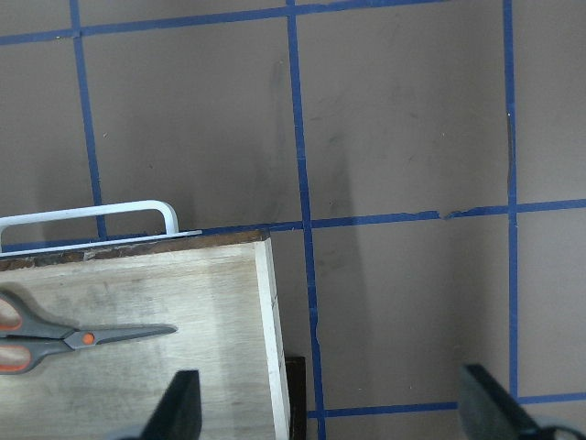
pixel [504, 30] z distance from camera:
47.0 centimeters.
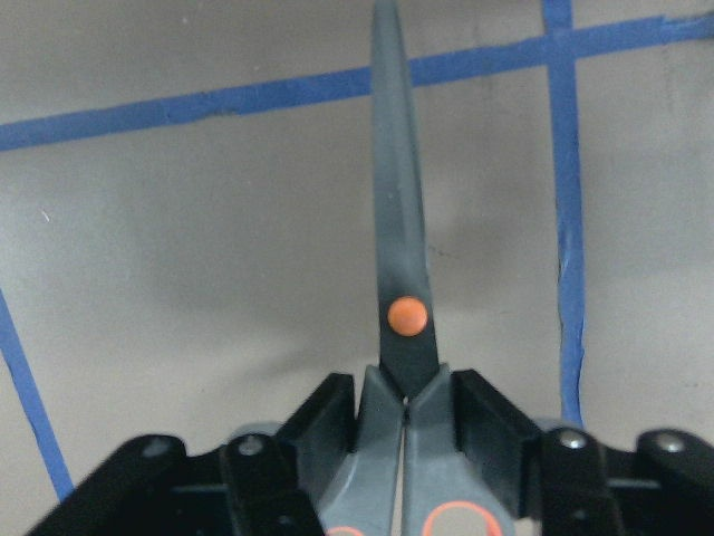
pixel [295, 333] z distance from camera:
21.8 centimeters.
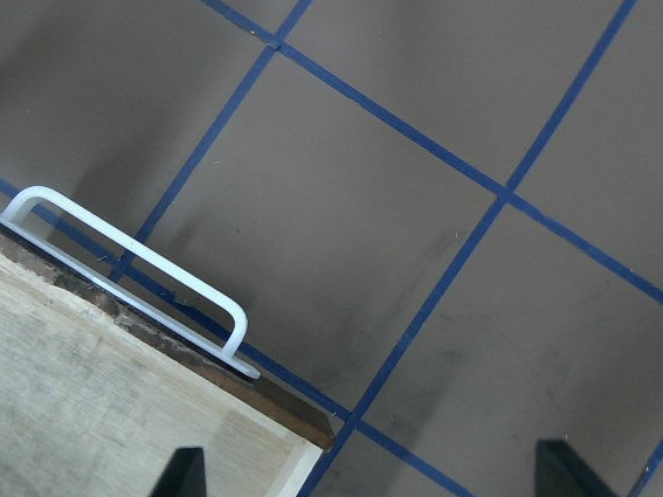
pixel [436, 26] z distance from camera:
48.5 centimeters.
